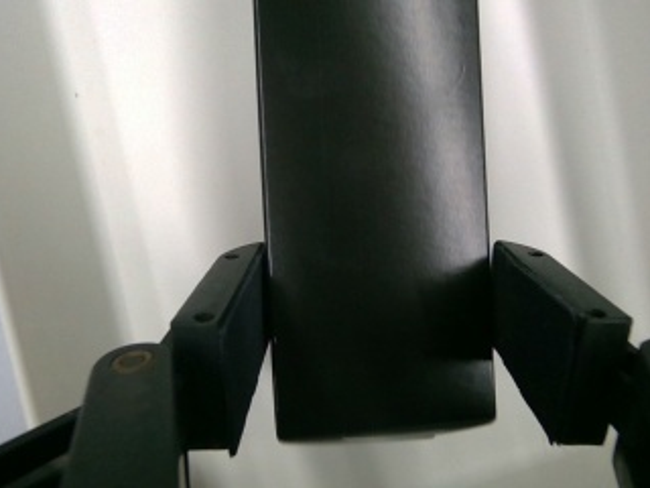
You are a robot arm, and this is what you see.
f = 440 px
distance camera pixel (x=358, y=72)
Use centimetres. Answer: 8.8
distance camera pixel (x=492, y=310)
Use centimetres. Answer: 9.0
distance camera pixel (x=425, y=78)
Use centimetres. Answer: 8.8
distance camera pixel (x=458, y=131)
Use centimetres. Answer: 8.9
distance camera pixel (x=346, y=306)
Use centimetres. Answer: 8.8
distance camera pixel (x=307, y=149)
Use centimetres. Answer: 8.8
